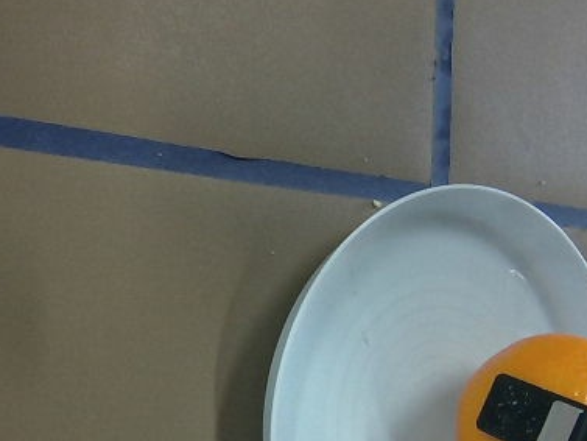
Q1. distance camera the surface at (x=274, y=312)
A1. ~27 centimetres

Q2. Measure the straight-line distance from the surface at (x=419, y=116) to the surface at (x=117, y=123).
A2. ~13 centimetres

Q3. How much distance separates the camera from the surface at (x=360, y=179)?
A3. ~30 centimetres

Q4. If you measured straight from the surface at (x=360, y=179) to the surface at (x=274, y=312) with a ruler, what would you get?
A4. ~7 centimetres

